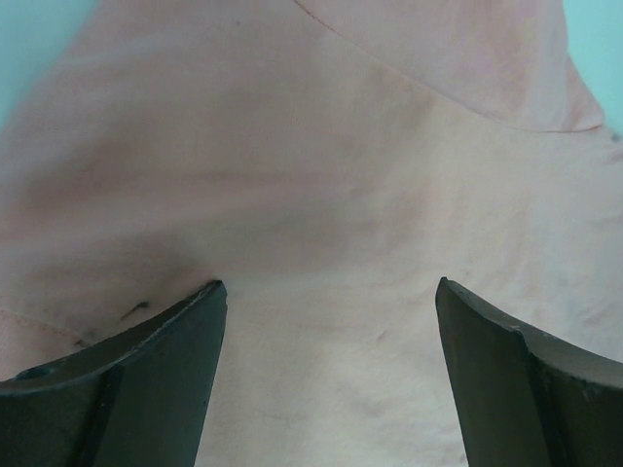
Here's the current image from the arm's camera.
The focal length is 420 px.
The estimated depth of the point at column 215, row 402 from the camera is 16.2 centimeters.
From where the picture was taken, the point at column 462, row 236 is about 19.6 centimeters away.
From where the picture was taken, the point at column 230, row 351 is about 15.9 centimeters away.
